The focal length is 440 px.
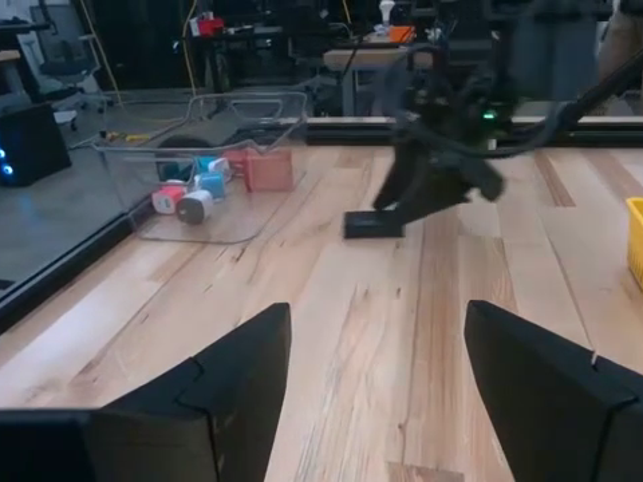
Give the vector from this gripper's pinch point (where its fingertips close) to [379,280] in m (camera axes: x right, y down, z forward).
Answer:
(0.036, 0.015, 0.275)

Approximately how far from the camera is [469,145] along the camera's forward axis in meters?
0.384

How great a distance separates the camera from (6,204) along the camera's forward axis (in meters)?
3.101

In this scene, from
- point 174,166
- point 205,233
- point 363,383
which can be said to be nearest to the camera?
point 363,383

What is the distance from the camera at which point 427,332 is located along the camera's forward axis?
0.318 metres

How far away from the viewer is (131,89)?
15.666ft

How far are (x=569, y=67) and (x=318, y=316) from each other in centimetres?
26.2

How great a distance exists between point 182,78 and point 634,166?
189.20 inches

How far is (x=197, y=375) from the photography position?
0.223 feet

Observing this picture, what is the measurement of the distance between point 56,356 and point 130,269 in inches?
4.70

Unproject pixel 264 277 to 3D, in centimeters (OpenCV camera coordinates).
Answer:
(-5.2, 3.4, 40.3)

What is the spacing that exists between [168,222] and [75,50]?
4907 mm

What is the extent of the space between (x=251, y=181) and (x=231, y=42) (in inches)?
175.67

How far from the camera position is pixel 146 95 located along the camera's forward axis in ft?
15.717

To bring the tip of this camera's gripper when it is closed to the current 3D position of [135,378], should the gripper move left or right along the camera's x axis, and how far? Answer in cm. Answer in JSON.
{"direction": "left", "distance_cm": 14.5}

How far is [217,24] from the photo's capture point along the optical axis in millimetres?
4354

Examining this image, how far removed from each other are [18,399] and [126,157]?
0.226 meters

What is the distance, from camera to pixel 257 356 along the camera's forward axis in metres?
0.076

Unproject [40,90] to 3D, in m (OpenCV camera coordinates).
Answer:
(-2.351, -1.264, 3.745)

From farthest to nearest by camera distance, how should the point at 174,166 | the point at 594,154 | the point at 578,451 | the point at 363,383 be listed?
the point at 594,154 → the point at 174,166 → the point at 363,383 → the point at 578,451

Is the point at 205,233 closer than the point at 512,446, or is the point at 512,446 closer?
the point at 512,446

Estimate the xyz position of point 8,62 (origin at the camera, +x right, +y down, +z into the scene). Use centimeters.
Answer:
(-250.0, -143.2, 358.8)

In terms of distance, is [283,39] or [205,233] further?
[283,39]

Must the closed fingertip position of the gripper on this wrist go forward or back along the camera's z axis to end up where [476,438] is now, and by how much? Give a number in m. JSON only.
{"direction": "forward", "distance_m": 0.131}

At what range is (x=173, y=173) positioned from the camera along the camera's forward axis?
42.5 centimetres

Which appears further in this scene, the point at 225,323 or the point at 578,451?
the point at 225,323

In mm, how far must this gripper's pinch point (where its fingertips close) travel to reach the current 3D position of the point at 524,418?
40
